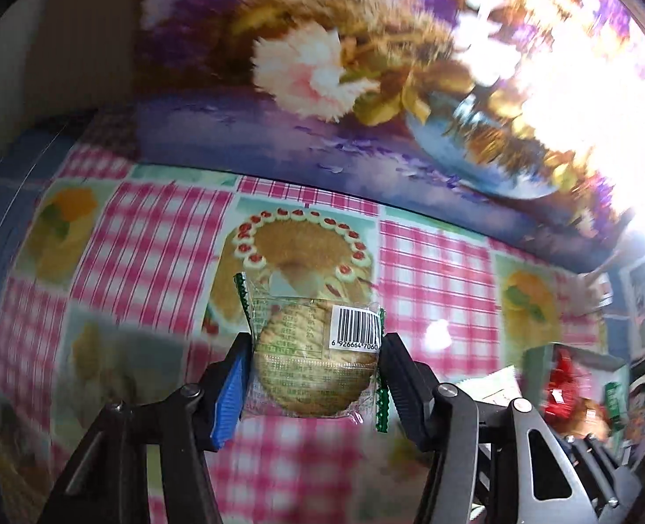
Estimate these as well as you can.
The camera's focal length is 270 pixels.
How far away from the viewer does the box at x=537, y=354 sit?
I'd estimate 7.1 in.
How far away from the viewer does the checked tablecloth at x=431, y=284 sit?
I'd estimate 8.3 in.
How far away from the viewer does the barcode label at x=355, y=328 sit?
I'd estimate 4.3 in.
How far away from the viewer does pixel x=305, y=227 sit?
I'd estimate 8.3 in.
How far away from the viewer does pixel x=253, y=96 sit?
I'd estimate 6.7 in.
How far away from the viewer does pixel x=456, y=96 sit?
I'd estimate 5.9 in.
